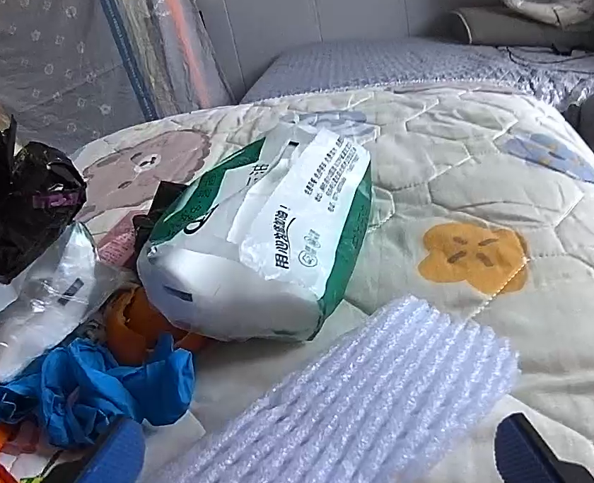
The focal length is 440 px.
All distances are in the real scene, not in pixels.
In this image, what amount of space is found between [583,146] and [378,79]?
0.793 m

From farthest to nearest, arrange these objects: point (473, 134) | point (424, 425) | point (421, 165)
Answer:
1. point (473, 134)
2. point (421, 165)
3. point (424, 425)

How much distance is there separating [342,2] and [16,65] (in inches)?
55.70

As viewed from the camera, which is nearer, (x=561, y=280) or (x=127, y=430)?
(x=127, y=430)

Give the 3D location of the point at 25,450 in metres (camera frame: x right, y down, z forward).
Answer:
(-0.144, 0.102, 0.174)

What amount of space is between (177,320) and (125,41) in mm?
1541

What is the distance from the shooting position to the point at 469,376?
0.427ft

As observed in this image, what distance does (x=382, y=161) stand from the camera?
1.103ft

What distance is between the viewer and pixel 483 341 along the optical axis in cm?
14.3

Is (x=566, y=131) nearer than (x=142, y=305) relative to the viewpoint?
No

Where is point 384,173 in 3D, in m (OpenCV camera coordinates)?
(0.065, -0.052, 0.319)

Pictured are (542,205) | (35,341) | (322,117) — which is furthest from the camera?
(322,117)

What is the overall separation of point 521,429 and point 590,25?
2004mm

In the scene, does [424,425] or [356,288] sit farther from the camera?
[356,288]

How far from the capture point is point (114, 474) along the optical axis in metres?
0.087

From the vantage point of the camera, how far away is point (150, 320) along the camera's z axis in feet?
0.681

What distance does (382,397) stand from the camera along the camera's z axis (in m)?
0.128

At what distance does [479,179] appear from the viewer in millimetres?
278

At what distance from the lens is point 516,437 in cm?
8.9

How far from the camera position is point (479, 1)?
1.651 m

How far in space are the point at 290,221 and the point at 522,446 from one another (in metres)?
0.143

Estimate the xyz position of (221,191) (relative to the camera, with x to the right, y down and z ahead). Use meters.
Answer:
(-0.039, -0.026, 0.220)
